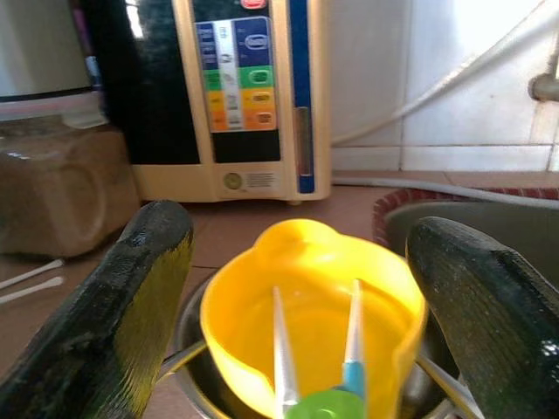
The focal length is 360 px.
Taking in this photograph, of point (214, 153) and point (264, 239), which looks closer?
point (264, 239)

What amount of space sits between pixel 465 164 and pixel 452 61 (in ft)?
0.459

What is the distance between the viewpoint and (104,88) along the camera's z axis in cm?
36.1

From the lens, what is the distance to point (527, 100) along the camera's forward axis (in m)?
0.448

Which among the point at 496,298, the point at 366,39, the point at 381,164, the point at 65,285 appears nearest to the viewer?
the point at 496,298

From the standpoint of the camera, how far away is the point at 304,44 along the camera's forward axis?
0.315 metres

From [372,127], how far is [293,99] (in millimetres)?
195

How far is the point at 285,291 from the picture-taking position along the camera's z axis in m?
0.228

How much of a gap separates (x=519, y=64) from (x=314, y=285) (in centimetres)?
41.0

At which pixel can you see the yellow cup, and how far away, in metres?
(310,327), 0.212 metres

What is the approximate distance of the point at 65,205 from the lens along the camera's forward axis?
0.304m

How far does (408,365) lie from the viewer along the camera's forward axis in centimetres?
15.3

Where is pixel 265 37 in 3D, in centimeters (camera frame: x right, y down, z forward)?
(-1.5, -15.3, 31.6)

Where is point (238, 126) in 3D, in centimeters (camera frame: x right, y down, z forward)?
(-4.4, -8.1, 35.2)

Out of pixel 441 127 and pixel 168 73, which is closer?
pixel 168 73

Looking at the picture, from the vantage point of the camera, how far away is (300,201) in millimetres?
417

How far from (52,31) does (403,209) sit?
0.402 m

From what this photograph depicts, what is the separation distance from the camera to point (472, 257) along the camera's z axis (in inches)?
2.94
